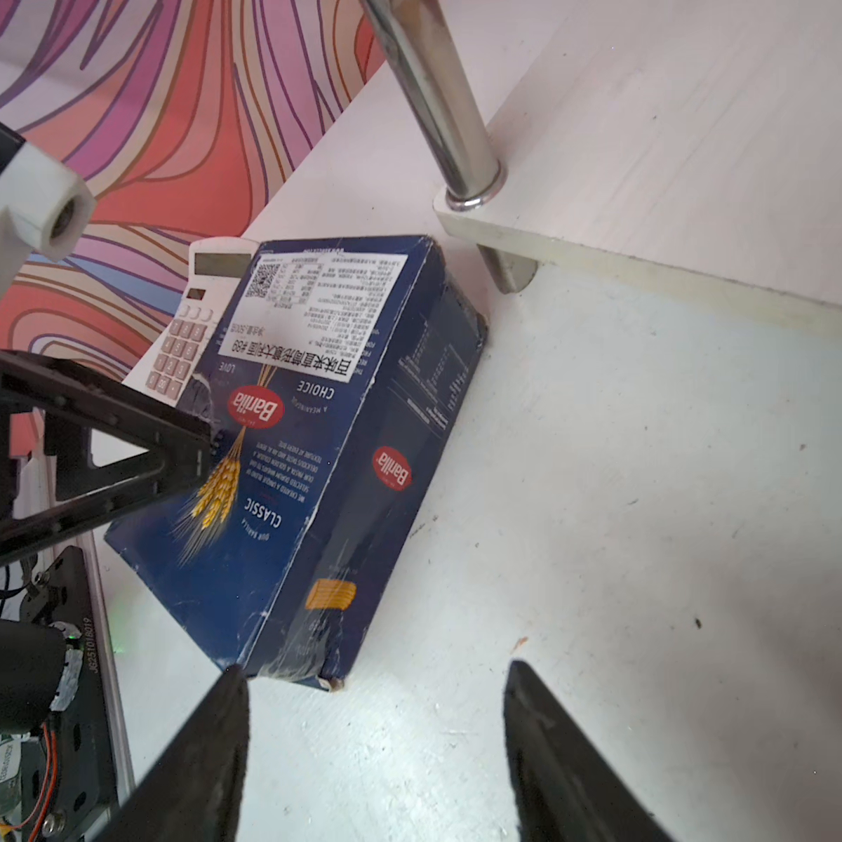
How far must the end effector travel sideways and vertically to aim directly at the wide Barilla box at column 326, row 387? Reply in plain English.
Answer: Jog 2.3 centimetres left and 0.3 centimetres up.
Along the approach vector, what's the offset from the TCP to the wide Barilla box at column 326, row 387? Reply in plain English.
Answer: I'd say 14.0 centimetres.
